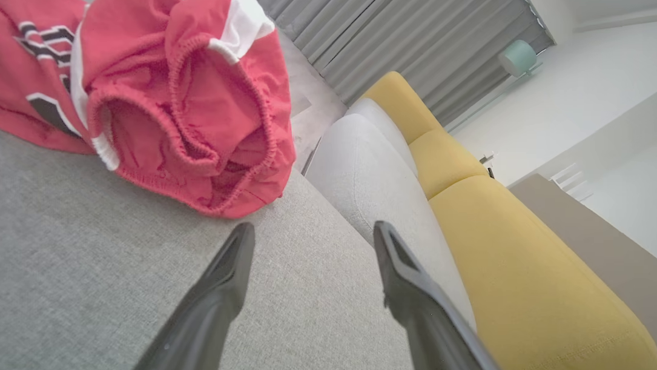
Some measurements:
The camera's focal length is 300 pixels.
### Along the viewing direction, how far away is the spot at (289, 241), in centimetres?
27.8 centimetres

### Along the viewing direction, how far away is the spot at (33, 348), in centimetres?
10.5 centimetres

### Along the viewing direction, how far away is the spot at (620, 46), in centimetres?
224.0 centimetres

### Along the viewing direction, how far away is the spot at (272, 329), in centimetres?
19.7 centimetres

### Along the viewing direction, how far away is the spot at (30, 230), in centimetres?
13.0 centimetres

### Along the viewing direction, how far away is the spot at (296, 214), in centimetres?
32.4 centimetres

